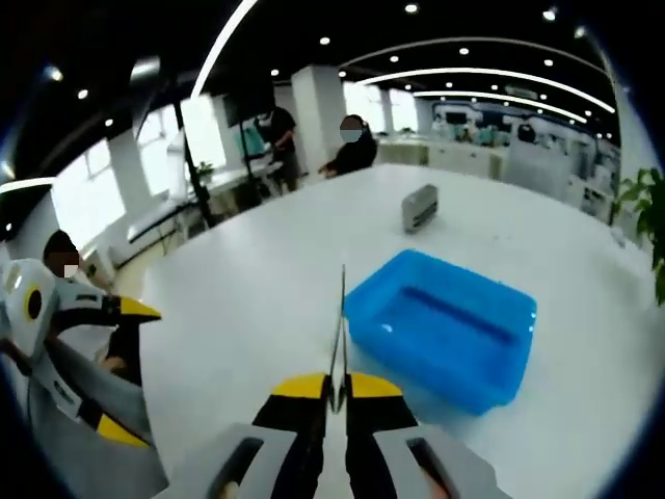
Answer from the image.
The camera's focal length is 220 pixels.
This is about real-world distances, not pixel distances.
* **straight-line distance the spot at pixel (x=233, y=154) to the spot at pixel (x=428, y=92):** 5.319 meters
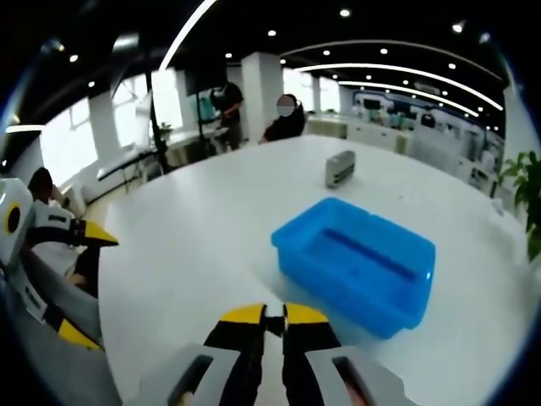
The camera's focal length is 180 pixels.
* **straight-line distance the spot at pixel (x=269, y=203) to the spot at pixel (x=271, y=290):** 0.193 meters
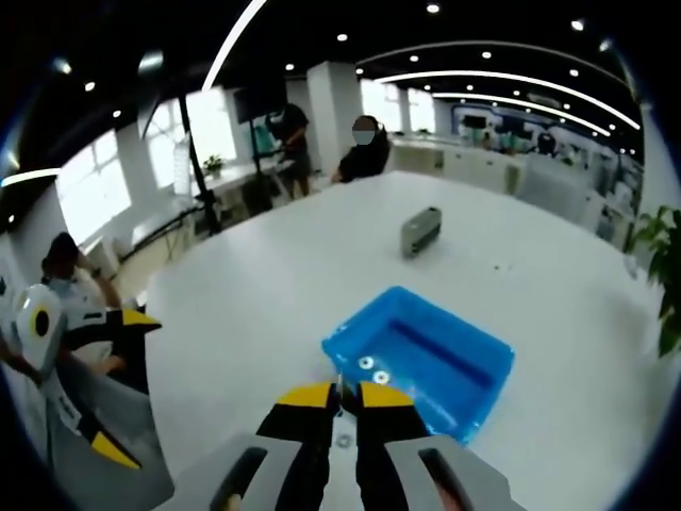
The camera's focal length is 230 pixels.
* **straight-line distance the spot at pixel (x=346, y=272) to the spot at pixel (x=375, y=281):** 0.058 meters
